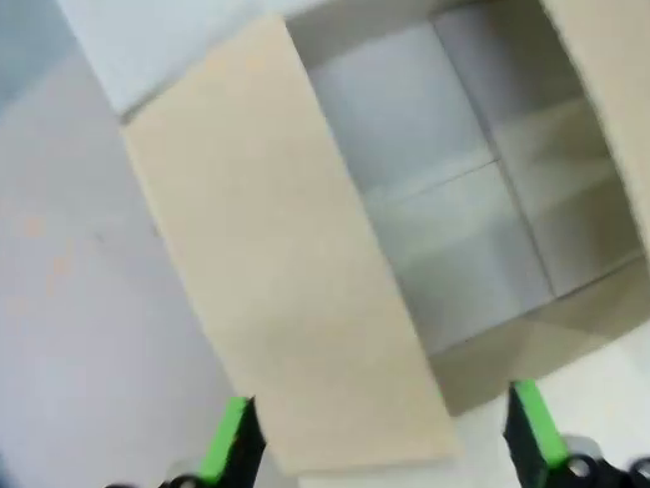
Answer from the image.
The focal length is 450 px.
Please tell me the depth of the spot at <277, 358> as seen from the camera.
The camera is 244 mm from the spot at <277, 358>.

Please tell me the depth of the spot at <139, 214> as seen from the camera.
The camera is 366 mm from the spot at <139, 214>.

Please tell me the depth of the spot at <296, 318> as seen from the camera.
The camera is 232 mm from the spot at <296, 318>.

